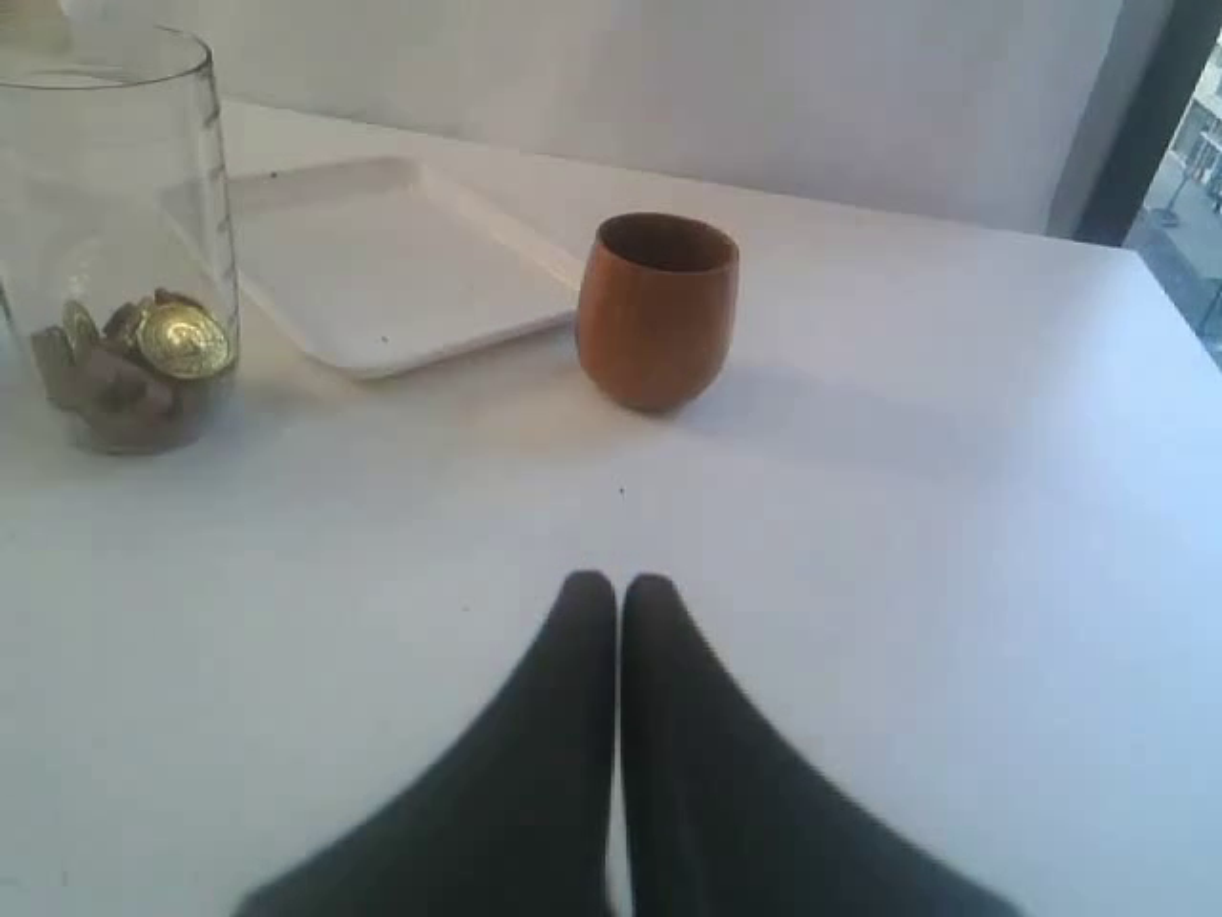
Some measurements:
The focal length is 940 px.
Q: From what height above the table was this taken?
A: It's 24.7 centimeters up.
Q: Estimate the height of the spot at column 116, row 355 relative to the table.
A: Its height is 4.9 centimeters.
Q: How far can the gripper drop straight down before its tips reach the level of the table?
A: The drop is 15.2 centimeters.
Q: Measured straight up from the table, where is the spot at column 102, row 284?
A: Its height is 7.7 centimeters.
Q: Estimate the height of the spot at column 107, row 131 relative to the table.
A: It's 13.2 centimeters up.
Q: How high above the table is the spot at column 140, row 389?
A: It's 3.3 centimeters up.
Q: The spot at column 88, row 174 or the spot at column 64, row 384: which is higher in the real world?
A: It's the spot at column 88, row 174.
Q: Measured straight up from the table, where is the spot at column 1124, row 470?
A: Its height is 0.0 centimeters.
